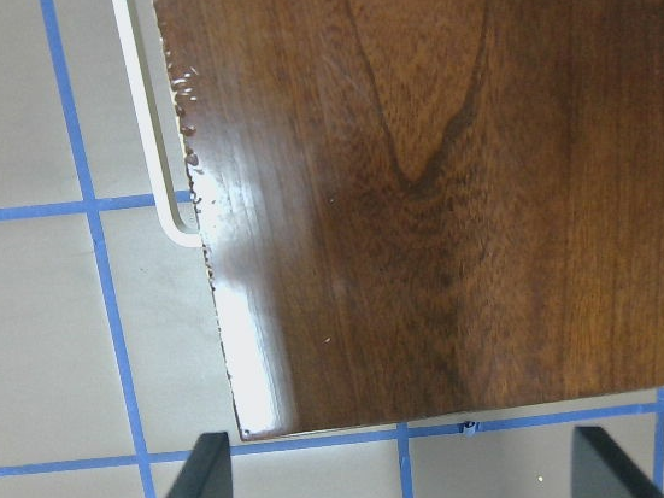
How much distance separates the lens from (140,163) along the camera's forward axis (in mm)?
462

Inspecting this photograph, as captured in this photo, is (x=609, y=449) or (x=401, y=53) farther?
(x=401, y=53)

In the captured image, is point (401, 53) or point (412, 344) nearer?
point (401, 53)

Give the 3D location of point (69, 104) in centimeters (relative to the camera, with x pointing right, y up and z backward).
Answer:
(-20.9, 11.5, -45.2)

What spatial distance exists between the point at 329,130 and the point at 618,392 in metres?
0.191

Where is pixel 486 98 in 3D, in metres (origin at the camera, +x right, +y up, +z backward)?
(0.067, 0.066, -0.240)

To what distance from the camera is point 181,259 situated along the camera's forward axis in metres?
0.481

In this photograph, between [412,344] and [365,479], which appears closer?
[412,344]

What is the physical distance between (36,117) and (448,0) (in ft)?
1.190

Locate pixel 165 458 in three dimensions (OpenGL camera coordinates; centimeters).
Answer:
(-15.4, -19.5, -52.8)

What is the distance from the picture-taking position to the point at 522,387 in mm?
273

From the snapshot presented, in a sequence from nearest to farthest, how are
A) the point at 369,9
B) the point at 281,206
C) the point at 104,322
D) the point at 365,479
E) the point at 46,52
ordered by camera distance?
the point at 369,9 < the point at 281,206 < the point at 46,52 < the point at 104,322 < the point at 365,479

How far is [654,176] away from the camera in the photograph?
247 mm

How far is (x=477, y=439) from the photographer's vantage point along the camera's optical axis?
0.516 metres

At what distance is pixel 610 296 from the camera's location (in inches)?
10.26

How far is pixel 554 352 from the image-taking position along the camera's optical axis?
0.880 ft

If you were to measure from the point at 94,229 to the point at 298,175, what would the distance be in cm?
29.3

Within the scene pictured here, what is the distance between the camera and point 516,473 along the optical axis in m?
0.523

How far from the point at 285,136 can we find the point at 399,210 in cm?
6.1

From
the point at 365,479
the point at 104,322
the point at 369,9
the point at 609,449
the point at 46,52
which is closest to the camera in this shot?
the point at 609,449

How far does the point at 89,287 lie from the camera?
48.9cm

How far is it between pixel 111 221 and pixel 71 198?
3.7 centimetres

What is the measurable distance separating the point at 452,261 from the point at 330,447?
1.061 ft
